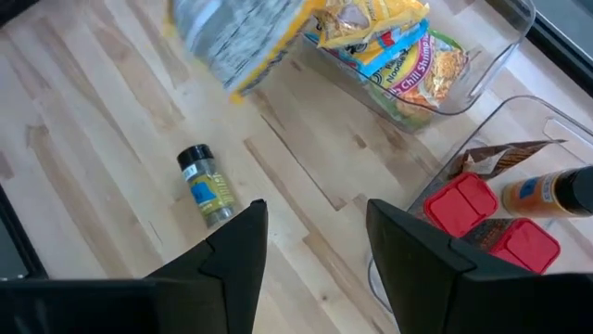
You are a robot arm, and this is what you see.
Can you tell me the distance from the gripper's fingers to the seasoning bottle near column 552, row 195 in cm?
~30.2 centimetres.

what's the forward distance to the black lid near column 198, row 152 from the fingertips along the gripper's axis
Measure in cm.
~26.4 centimetres.

Would a move to the left bring the gripper in line with the black lid near column 198, row 152? Answer yes or no.
Yes.

